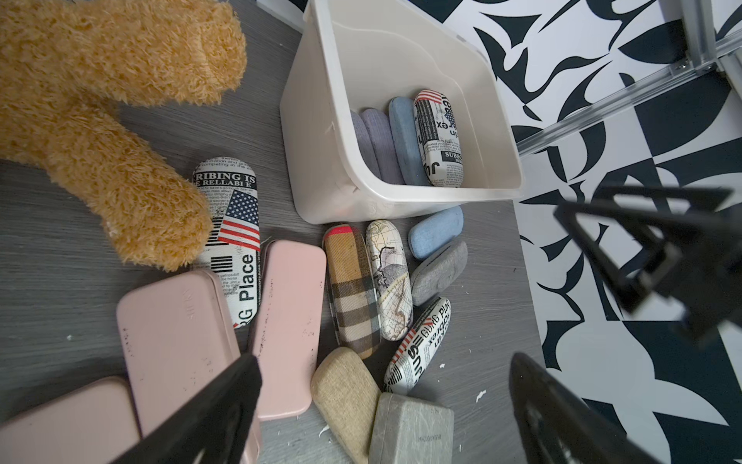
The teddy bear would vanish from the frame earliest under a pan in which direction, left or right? Right.
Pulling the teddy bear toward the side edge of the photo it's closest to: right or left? Left.
